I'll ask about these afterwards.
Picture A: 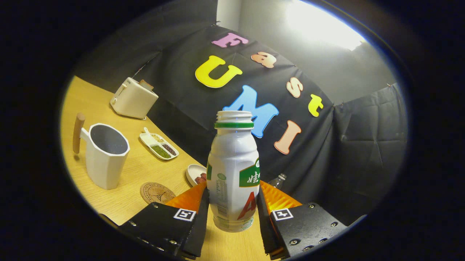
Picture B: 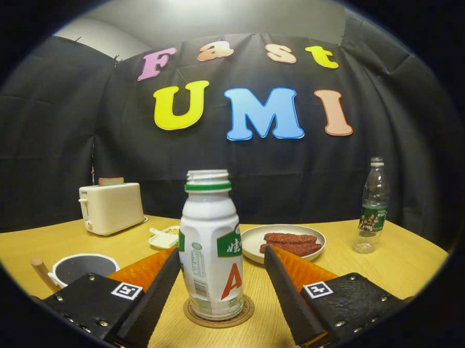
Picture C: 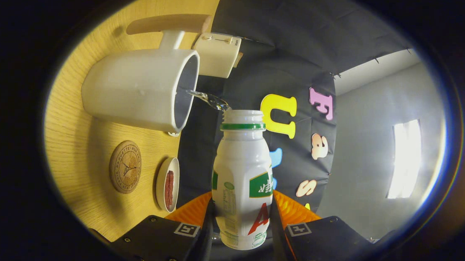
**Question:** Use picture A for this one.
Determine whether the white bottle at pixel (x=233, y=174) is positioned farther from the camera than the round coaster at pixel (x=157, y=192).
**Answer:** no

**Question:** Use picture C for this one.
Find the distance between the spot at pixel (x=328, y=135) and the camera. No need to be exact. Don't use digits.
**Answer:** one thousand one hundred thirty-three millimetres

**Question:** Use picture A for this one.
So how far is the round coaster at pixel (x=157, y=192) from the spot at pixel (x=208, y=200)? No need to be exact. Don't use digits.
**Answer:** two hundred seven millimetres

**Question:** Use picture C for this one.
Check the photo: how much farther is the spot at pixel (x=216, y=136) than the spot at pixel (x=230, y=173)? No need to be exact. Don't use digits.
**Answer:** seven hundred forty-two millimetres

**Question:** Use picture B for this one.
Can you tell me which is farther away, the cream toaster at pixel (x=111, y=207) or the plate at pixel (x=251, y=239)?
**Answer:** the cream toaster

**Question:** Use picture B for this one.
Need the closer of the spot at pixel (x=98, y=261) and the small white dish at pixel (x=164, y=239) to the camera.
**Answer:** the spot at pixel (x=98, y=261)

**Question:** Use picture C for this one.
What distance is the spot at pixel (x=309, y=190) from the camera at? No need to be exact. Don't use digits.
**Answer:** nine hundred ninety-one millimetres

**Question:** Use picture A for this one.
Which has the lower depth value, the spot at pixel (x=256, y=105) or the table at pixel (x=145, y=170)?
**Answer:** the table at pixel (x=145, y=170)

